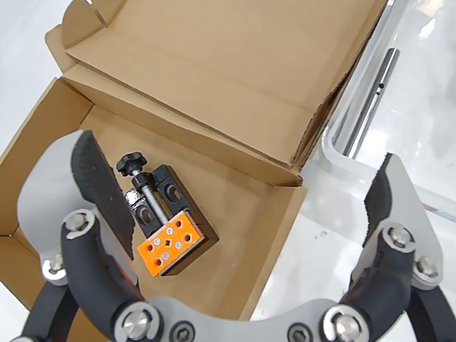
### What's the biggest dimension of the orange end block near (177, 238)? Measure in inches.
Best guess, 2in.

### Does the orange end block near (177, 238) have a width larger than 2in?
No

